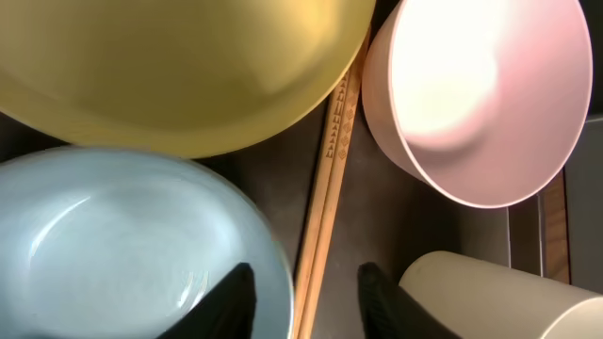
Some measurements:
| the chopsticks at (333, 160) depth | 16.3 centimetres |
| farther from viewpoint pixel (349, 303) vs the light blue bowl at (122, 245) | pixel (349, 303) |
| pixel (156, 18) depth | 13.6 centimetres |
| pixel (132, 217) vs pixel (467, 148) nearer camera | pixel (132, 217) |
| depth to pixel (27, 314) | 12.6 centimetres |
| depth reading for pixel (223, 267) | 15.3 centimetres |
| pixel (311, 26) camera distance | 15.5 centimetres |
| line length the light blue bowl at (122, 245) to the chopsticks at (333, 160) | 10.8 centimetres |
